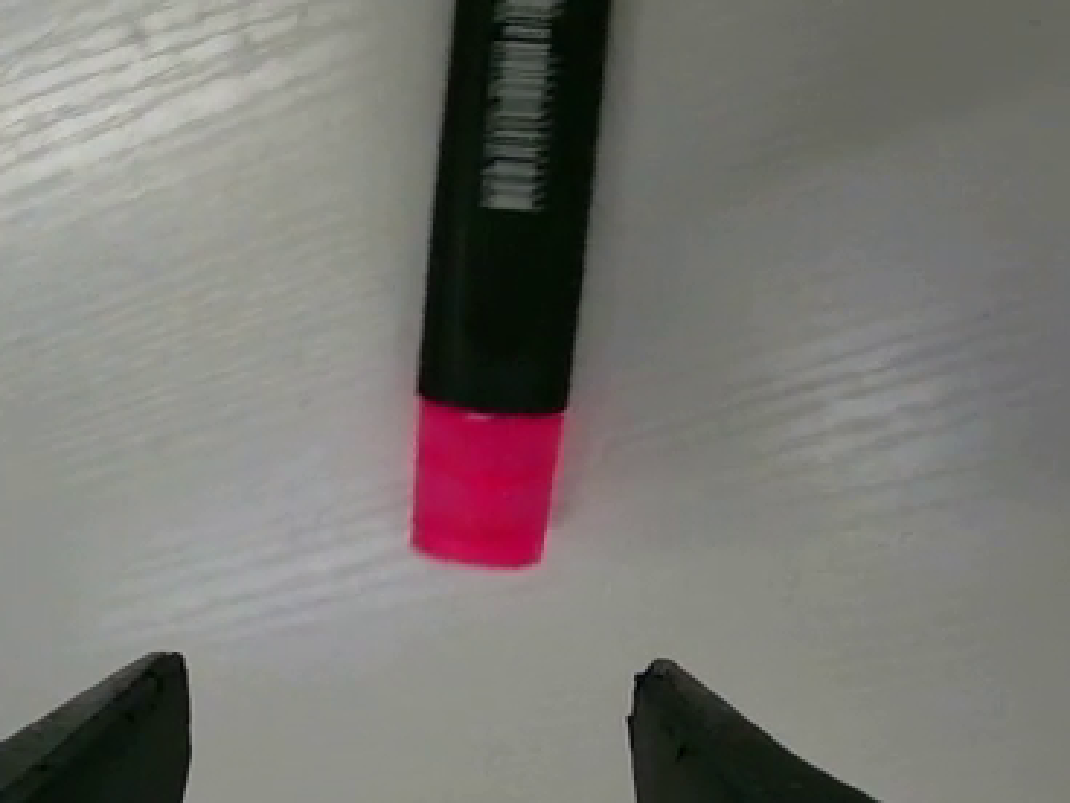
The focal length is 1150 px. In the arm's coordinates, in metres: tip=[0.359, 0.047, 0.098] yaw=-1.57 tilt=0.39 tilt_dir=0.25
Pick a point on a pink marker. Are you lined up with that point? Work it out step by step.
Pink marker: pixel (519, 146)
Going straight down, the gripper lands at: (457, 474)
Gap right in the picture ≈ 0.010 m
Gap up in the picture ≈ 0.057 m
Picture right, in the arm's axes = (cos(yaw), sin(yaw)) = (cos(-1.57), sin(-1.57)) = (0.001, -1.000)
Picture up, in the arm's axes = (-sin(yaw), cos(yaw)) = (1.000, 0.001)
Move = gap right · picture right + gap up · picture up = 0.010 · (0.001, -1.000) + 0.057 · (1.000, 0.001) = (0.057, -0.010) m
New position = tip + move = (0.359, 0.047) + (0.057, -0.010) = (0.416, 0.037) m
Length of the move = √(0.057² + (-0.010)²) = 0.058 m
Lined up (within 0.02 m)? 0.058 ≥ 0.02, so no
